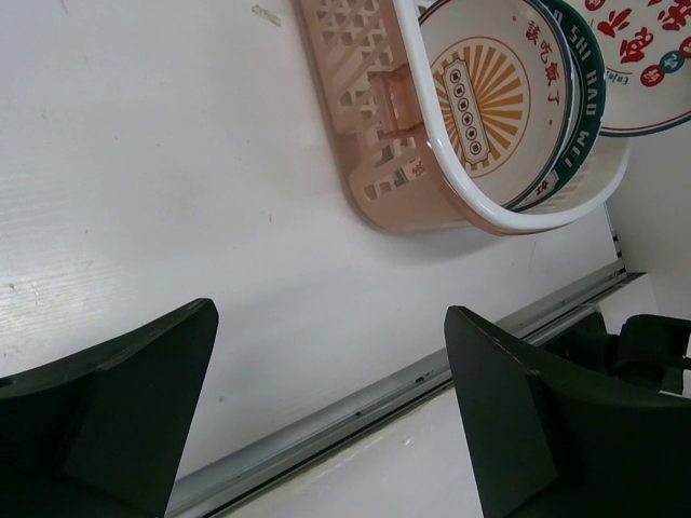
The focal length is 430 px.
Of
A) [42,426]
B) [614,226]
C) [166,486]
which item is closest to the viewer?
[42,426]

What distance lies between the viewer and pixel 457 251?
1.690 feet

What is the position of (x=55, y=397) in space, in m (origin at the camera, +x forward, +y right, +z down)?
(0.070, -0.048, 0.022)

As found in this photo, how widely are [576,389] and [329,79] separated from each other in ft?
1.282

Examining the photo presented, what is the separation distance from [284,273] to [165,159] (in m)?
0.140

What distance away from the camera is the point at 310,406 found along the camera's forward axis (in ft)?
1.279

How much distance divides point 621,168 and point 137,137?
44.9cm

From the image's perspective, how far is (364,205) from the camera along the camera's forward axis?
418mm

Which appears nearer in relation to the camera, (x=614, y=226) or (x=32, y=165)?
(x=32, y=165)

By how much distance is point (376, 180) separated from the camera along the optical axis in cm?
37.9

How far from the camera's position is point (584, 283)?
0.673m

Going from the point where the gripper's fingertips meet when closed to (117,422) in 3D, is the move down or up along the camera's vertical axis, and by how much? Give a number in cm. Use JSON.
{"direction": "down", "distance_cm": 1.7}

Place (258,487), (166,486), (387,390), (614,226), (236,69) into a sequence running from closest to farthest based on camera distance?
1. (166,486)
2. (258,487)
3. (236,69)
4. (387,390)
5. (614,226)

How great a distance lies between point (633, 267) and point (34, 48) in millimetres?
898

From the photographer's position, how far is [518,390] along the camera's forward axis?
0.286 ft

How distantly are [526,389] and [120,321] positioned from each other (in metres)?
0.311

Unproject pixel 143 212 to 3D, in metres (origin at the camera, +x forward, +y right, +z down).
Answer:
(0.334, -0.160, -0.040)

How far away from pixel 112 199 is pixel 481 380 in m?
0.312

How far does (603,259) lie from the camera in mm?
701

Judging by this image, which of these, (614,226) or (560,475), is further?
(614,226)

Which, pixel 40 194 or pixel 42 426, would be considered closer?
pixel 42 426

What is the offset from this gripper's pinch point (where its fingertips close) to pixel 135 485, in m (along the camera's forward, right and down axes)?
(-0.053, -0.042, 0.034)

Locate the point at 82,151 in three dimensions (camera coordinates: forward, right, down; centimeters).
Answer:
(31.6, -19.8, -8.4)

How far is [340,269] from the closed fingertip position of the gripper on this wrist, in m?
0.275

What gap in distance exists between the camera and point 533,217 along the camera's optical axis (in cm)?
32.8

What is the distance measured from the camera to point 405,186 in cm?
34.4

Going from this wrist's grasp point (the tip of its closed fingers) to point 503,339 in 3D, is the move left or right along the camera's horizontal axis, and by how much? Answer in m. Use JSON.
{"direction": "right", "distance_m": 0.046}
